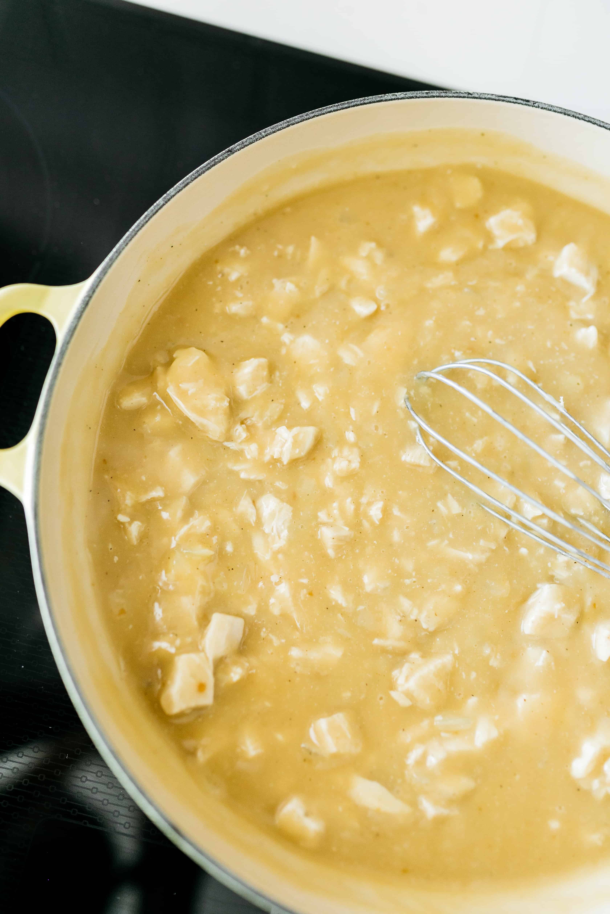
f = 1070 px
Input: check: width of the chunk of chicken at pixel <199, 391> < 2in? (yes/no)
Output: Yes.
